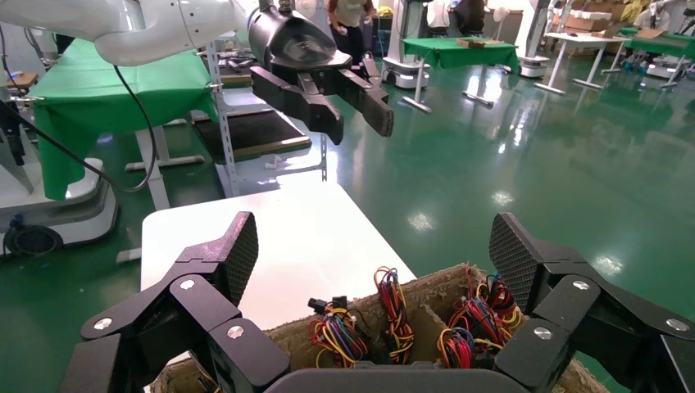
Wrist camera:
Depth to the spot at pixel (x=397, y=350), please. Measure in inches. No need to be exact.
16in

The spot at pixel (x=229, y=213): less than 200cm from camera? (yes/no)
yes

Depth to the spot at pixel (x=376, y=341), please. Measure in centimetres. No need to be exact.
42cm

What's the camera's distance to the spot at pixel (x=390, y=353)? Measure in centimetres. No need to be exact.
42cm

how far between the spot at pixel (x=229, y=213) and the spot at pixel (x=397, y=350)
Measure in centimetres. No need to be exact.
61cm

